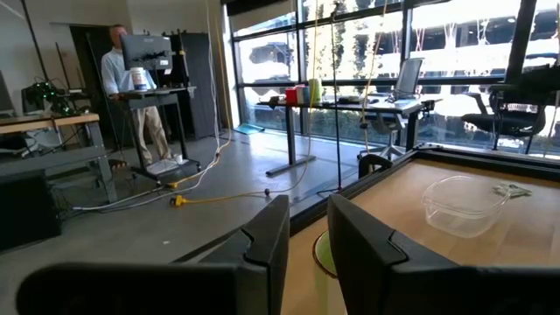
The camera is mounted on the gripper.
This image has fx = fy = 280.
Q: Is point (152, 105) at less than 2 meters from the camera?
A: No
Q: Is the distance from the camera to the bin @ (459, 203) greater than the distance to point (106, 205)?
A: No
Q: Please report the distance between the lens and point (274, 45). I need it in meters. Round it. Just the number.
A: 4.5
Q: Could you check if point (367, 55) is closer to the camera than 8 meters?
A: Yes
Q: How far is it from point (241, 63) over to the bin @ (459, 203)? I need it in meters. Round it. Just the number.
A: 5.1
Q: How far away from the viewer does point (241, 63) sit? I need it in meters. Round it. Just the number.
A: 5.1
